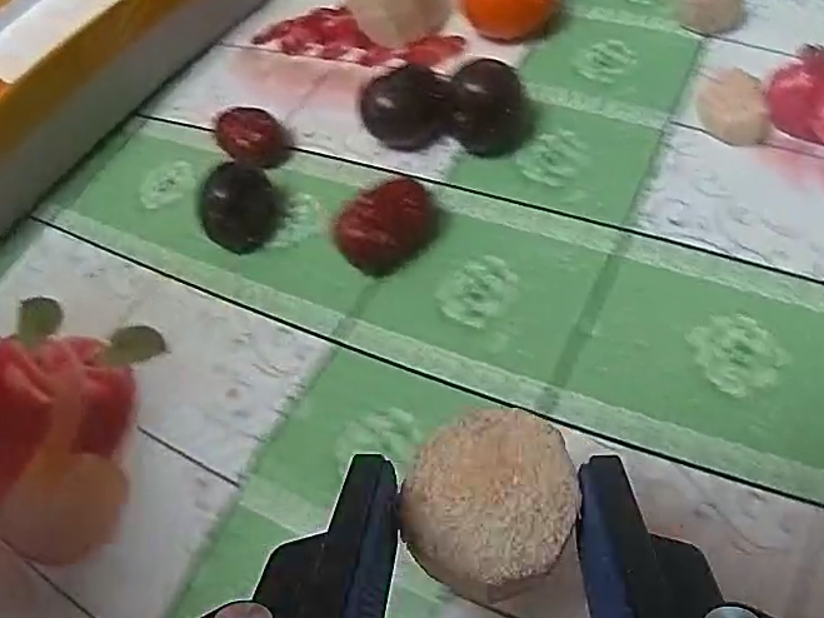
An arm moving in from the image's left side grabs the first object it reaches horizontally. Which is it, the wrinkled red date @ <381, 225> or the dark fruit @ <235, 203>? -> The dark fruit
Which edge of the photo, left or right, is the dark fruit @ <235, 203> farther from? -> Right
